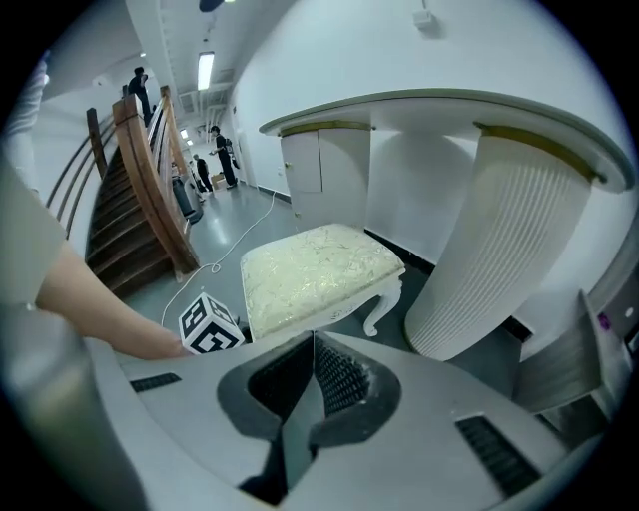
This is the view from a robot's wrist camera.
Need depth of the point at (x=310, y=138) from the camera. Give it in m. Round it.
0.46 metres
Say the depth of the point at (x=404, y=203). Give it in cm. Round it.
78 centimetres
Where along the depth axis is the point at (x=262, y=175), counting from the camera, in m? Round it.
2.25 metres
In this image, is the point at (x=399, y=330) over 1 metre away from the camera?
Nope
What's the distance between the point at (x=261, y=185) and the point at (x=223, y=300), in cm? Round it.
236 centimetres
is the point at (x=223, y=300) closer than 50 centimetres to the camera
Nope
